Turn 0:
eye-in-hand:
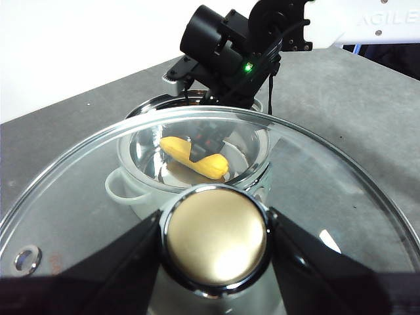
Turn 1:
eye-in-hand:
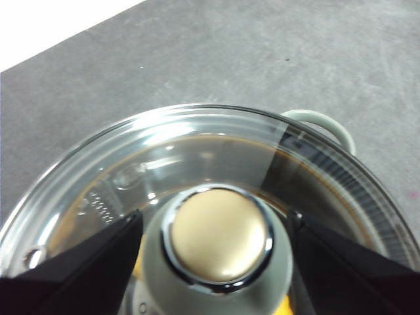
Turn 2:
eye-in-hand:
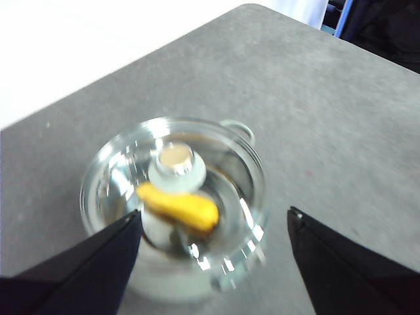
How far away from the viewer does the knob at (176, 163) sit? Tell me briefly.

Maybe 13 inches.

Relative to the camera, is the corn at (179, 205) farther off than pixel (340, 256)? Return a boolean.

True

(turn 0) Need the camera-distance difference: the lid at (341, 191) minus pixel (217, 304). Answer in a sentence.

It's 3 inches farther away.

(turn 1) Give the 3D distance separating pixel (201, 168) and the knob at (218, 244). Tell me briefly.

Roughly 5 inches in a straight line.

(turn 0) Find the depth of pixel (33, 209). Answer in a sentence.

Its depth is about 7 inches.

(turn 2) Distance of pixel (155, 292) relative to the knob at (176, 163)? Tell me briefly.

Looks like 7 inches.

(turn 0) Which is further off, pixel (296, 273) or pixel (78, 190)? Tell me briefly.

Looks like pixel (78, 190).

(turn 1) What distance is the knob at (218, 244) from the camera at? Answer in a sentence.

That's 5 inches.

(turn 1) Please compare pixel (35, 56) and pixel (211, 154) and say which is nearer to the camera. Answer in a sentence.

Pretty sure it's pixel (211, 154).

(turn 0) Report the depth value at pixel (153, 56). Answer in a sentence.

It's about 34 inches away.

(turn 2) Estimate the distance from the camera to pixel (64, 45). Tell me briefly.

Estimated at 25 inches.

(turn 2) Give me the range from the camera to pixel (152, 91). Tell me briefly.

28 inches from the camera.

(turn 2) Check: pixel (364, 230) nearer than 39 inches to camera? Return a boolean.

True

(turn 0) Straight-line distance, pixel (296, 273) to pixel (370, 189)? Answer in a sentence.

I'd say 5 inches.

